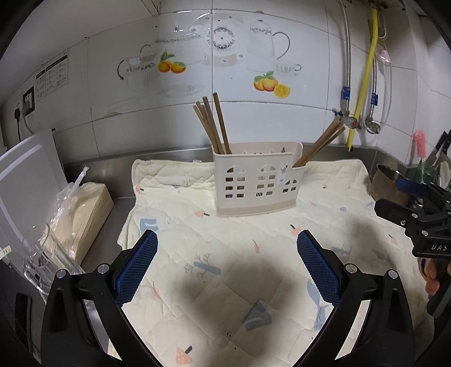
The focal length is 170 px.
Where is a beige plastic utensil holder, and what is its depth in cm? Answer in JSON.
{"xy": [256, 179], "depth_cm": 32.9}
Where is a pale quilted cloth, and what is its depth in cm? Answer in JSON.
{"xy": [227, 292], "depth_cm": 22.2}
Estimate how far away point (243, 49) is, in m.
0.321
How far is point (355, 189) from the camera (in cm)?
45.2
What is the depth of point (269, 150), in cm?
37.0
